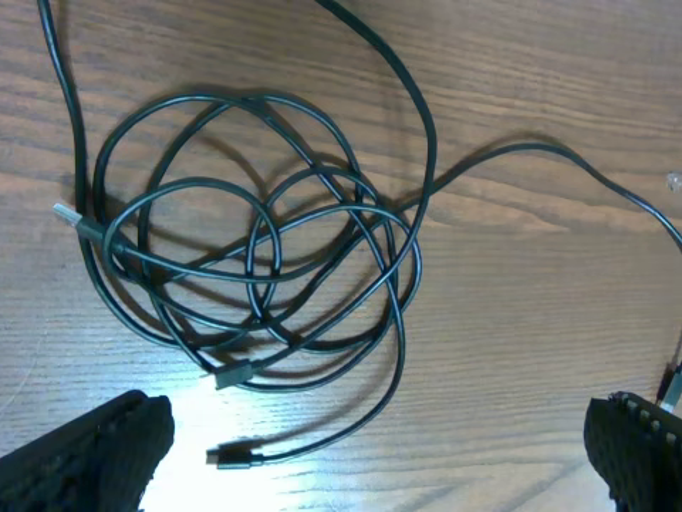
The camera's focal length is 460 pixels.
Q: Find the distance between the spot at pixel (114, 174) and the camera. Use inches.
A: Depth: 9.8 in.
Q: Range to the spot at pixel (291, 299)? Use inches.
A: 10.9 in, roughly.
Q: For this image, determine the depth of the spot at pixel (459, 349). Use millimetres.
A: 310 mm, roughly.
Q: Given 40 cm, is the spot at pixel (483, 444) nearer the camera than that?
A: yes
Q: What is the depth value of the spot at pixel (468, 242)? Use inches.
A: I'd estimate 12.0 in.
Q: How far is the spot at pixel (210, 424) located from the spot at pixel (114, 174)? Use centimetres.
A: Estimated: 14.6 cm.
